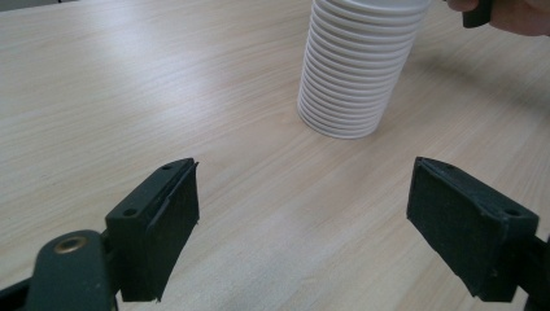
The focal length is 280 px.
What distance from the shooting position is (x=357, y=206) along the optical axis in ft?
0.608

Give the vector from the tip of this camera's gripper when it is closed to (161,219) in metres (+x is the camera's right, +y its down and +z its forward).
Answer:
(-0.038, 0.009, -0.042)

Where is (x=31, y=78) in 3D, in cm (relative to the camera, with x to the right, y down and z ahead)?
(-22.0, -7.0, 25.3)

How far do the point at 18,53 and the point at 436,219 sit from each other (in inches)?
14.95

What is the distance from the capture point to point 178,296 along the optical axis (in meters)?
0.141

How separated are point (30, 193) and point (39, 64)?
0.164 meters

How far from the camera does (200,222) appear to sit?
0.169 metres

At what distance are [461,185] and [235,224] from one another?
12.5 centimetres

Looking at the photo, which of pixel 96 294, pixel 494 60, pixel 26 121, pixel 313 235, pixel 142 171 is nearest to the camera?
pixel 96 294

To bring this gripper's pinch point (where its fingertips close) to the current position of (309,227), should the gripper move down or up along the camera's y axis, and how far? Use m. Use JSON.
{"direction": "down", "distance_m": 0.036}

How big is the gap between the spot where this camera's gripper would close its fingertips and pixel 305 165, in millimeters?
93

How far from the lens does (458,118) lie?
10.21 inches

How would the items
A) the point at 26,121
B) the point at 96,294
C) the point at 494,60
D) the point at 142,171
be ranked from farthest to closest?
the point at 494,60 > the point at 26,121 > the point at 142,171 > the point at 96,294

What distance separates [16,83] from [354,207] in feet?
0.992

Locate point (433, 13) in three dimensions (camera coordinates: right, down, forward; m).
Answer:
(0.250, -0.224, 0.440)

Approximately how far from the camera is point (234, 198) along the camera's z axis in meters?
0.182

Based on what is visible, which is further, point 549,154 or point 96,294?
point 549,154

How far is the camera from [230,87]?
0.869 ft

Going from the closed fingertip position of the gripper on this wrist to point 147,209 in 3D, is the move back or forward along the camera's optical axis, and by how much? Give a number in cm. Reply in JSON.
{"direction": "back", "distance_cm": 4.6}

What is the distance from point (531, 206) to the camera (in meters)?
0.196

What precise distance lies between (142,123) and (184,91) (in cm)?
5.2

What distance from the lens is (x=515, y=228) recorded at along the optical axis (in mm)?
61

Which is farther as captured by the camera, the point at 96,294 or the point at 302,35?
the point at 302,35

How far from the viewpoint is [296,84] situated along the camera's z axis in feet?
0.903

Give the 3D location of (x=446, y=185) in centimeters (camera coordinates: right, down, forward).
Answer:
(4.8, 0.8, 7.9)

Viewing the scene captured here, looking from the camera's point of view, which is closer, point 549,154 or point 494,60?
point 549,154

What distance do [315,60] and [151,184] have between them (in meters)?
0.154
